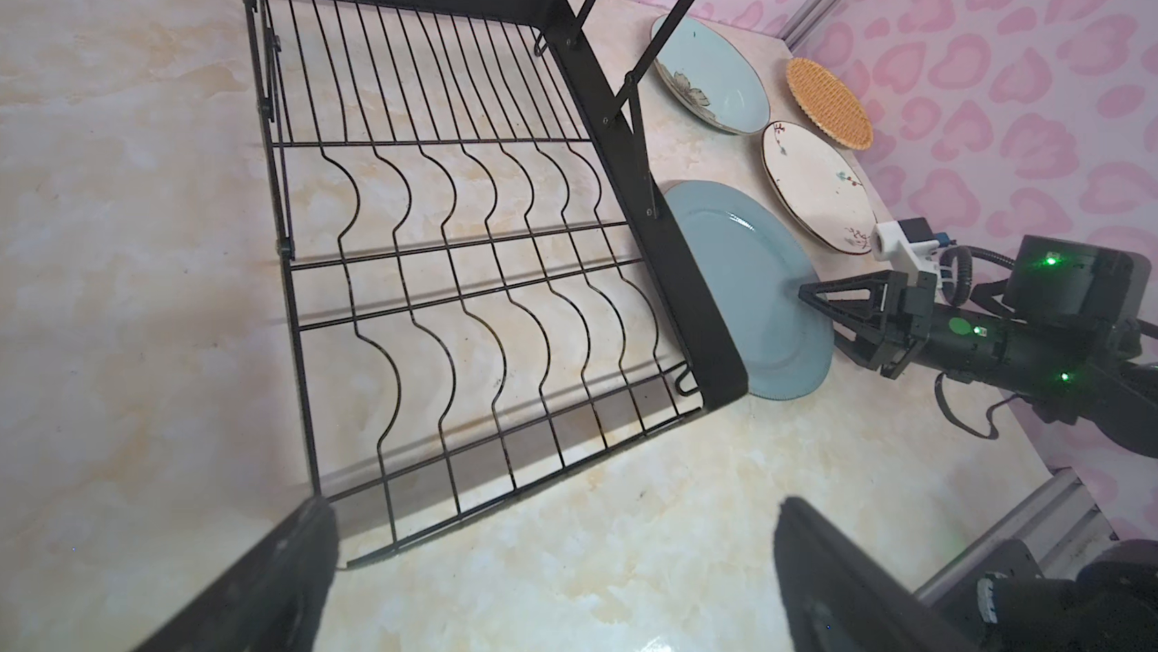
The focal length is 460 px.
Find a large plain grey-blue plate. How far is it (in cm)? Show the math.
Location: (754, 264)
Edges: (718, 183), (809, 392)
Apparent span = √((809 − 718)² + (392 − 183)²) = 228 px
Physical span ≈ 22.8 cm
Distance = focal length × physical span ÷ apparent span = 460 × 22.8 ÷ 228 = 46.0 cm
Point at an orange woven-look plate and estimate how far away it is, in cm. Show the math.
Location: (823, 94)
Edges: (789, 63), (871, 145)
Apparent span = √((871 − 789)² + (145 − 63)²) = 116 px
Physical span ≈ 17.9 cm
Distance = focal length × physical span ÷ apparent span = 460 × 17.9 ÷ 116 = 71.0 cm
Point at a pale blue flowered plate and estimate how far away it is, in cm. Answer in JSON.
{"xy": [703, 68], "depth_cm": 66.3}
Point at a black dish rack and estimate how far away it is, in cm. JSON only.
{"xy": [506, 324], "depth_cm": 34.8}
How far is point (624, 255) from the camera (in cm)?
43.0
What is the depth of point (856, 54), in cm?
78.8
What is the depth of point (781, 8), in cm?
81.2
